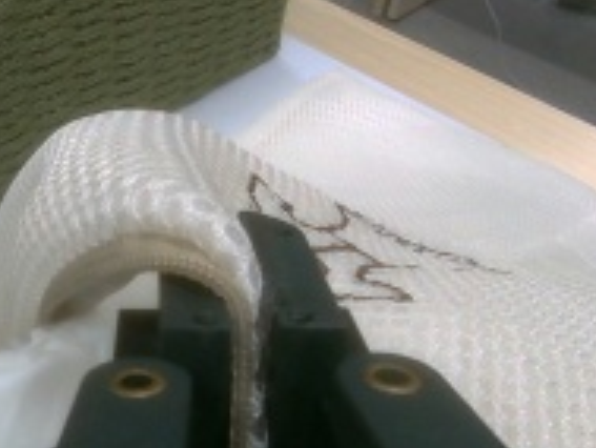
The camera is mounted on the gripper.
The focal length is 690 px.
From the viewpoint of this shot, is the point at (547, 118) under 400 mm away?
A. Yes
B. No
B. No
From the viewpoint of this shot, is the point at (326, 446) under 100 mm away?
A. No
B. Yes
B. Yes
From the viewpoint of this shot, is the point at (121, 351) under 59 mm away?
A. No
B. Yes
A. No
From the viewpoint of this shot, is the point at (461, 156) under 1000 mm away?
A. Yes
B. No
A. Yes
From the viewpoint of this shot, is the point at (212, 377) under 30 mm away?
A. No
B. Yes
A. No
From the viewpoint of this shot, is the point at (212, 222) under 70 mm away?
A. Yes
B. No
B. No
